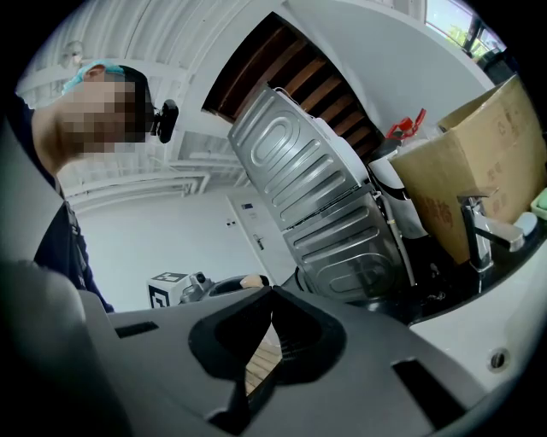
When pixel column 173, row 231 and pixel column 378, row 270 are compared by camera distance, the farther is pixel column 173, row 231.
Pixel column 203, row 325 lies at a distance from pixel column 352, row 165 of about 626 mm.
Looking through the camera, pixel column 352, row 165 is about 470 mm away.
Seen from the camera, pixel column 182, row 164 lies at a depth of 1402 mm.
